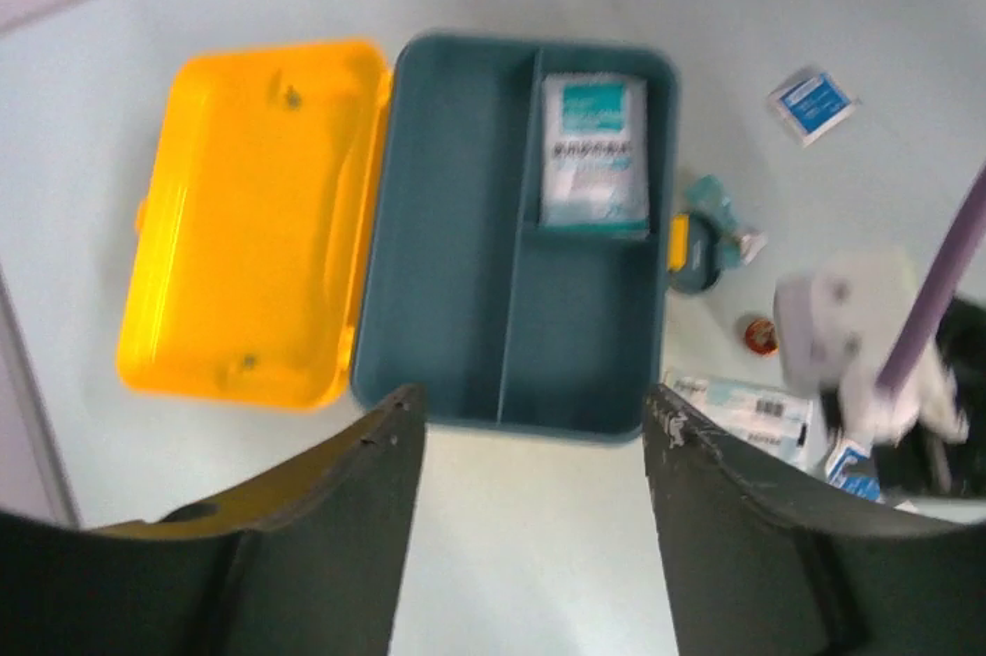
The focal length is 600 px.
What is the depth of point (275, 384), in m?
0.342
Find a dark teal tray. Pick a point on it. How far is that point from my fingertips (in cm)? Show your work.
Where the fingertips would meet: at (531, 398), depth ≈ 14.9 cm
Dark teal tray: at (514, 307), depth ≈ 32.8 cm
Forward = object depth − fingertip depth = 32.8 − 14.9 = 17.9 cm
Right of the fingertips ≈ -1.1 cm
Down from the fingertips ≈ -2.7 cm
Total distance = √(forward² + right² + down²) = √(17.9² + (-1.1)² + (-2.7)²) = 18.1 cm
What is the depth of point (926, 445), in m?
0.223
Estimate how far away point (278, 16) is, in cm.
48.4
